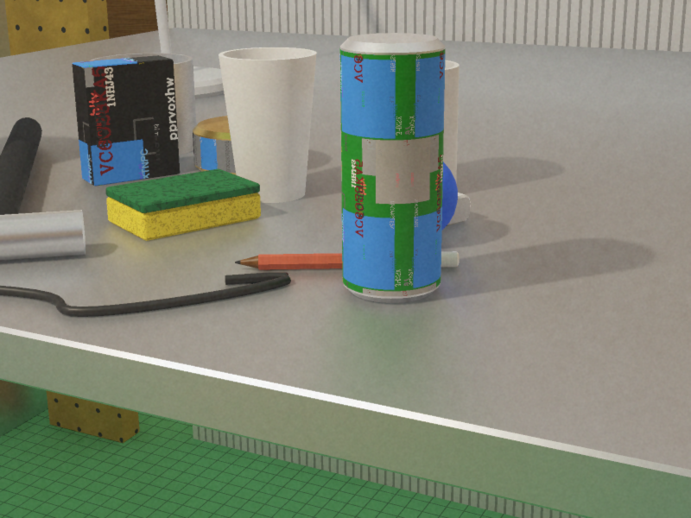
Where along the depth axis is the sponge @ [182, 203], counting from the camera, in inches? Just the number.
26.5
The can @ [392, 165] — how wide is it in reality, in inches? Just the number.
2.0
Where along the depth axis is the box @ [126, 119], counting from the camera, in inches? Just the number.
31.5
How far would I have to move to get from the box @ [126, 119] to the can @ [392, 165] in a straight line, in inches? Just the number.
13.1
how long is the can @ [392, 165]
Report lengths in inches. Just the number.
5.4
